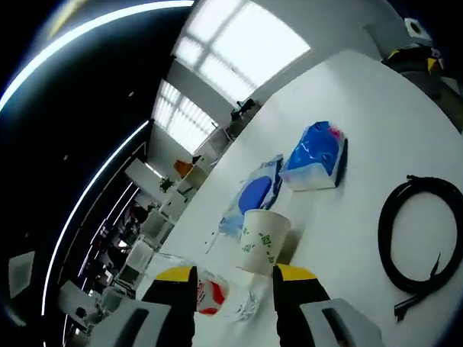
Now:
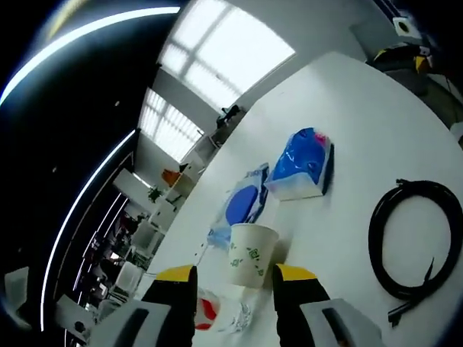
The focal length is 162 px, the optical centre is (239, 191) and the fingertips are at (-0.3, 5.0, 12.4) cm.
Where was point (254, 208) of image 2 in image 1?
[267, 198]
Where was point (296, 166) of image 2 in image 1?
[311, 156]
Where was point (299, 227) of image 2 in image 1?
[312, 218]
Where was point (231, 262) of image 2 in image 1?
[243, 248]
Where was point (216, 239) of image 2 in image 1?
[227, 227]
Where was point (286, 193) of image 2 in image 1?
[300, 184]
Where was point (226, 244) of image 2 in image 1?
[238, 231]
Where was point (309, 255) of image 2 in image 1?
[320, 246]
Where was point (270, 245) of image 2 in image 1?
[282, 232]
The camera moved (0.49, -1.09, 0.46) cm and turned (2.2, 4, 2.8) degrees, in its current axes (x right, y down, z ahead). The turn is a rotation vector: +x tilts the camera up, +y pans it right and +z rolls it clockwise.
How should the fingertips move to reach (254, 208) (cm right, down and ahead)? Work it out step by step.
In image 1: (267, 198)
Lens distortion: small
Without the rotation = (267, 198) rotated by (-2.2, -4, -2.8) degrees = (256, 203)
Shift in y = 203 - 208 = -5 px, too small to triangulate
Depth ≈ 34.7 cm
Right of the camera = (x - centre x) × depth / focal length = (254 - 239) × 34.7 / 162 = 3.2 cm
Down from the camera = (y - centre y) × depth / focal length = (208 - 191) × 34.7 / 162 = 3.6 cm
Offset = (right, down, depth) - fingertips = (3.2, 3.6, 34.7) - (-0.3, 5.0, 12.4) = (3.5, -1.4, 22.3) cm
Between the fingers? no
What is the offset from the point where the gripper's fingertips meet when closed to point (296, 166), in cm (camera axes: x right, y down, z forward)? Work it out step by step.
In image 1: (311, 156)
Lens distortion: small
Without the rotation = (311, 156) rotated by (-2.2, -4, -2.8) degrees = (296, 160)
Shift in y = 160 - 166 = -6 px, too small to triangulate
Depth ≈ 23.3 cm
Right of the camera ≈ 8.7 cm
Down from the camera ≈ -3.7 cm
Offset = (right, down, depth) - fingertips = (8.7, -3.7, 23.3) - (-0.3, 5.0, 12.4) = (9.0, -8.7, 10.9) cm
Between the fingers? no
